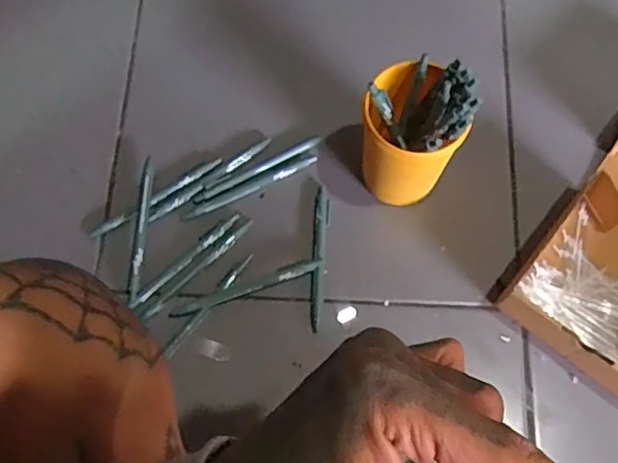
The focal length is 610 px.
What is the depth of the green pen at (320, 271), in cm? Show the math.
Edges: (323, 185), (314, 333)
Physical size across the line of sight: about 14.3 cm
Apparent size = sqrt((323 - 314)^2 + (333 - 185)^2) = 148 px
Depth = focal length * physical size / apparent size = 610 * 14.3 / 148 = 58.9 cm
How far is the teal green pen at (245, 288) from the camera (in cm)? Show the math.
Edges: (170, 315), (321, 263)
Physical size across the line of sight: about 15.1 cm
Apparent size = sqrt((321 - 170)^2 + (315 - 263)^2) = 160 px
Depth = focal length * physical size / apparent size = 610 * 15.1 / 160 = 57.6 cm
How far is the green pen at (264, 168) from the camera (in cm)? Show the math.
Edges: (194, 200), (322, 138)
Physical size across the line of sight: about 14.3 cm
Apparent size = sqrt((322 - 194)^2 + (200 - 138)^2) = 142 px
Depth = focal length * physical size / apparent size = 610 * 14.3 / 142 = 61.4 cm
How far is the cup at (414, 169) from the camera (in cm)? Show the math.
Edges: (410, 60), (410, 204)
Physical size across the line of sight: about 13.3 cm
Apparent size = 204 - 60 = 144 px
Depth = focal length * physical size / apparent size = 610 * 13.3 / 144 = 56.3 cm
